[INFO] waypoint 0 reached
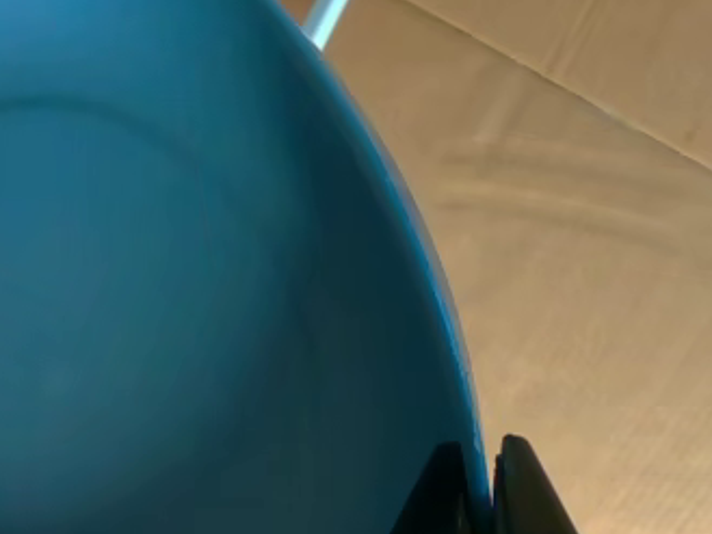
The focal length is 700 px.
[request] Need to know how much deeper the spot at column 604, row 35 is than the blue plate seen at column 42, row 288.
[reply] 26.3 cm.
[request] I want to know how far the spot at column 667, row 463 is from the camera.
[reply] 41.9 cm.
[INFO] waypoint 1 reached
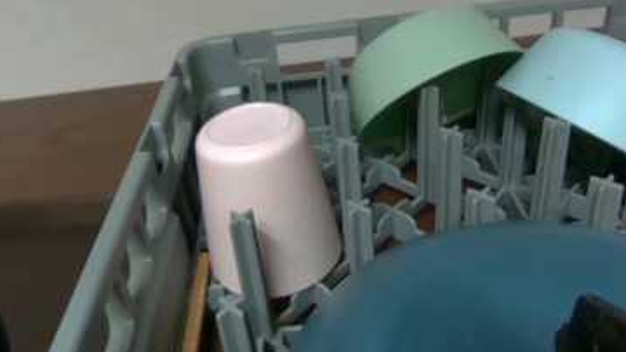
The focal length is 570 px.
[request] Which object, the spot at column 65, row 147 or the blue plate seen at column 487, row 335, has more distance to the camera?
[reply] The spot at column 65, row 147.
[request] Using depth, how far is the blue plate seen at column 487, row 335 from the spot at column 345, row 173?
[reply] 19.6 cm.
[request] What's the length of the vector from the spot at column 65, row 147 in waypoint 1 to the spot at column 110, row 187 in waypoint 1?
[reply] 9.8 cm.
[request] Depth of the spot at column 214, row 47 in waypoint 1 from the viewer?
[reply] 42.0 cm.
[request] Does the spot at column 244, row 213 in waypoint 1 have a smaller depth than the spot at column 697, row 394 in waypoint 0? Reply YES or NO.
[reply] YES.
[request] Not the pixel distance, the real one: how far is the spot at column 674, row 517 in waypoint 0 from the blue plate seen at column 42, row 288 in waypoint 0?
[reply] 40.9 cm.
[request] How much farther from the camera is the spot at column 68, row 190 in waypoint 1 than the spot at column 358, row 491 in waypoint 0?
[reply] 32.9 cm.
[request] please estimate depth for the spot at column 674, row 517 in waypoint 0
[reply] 42.1 cm.
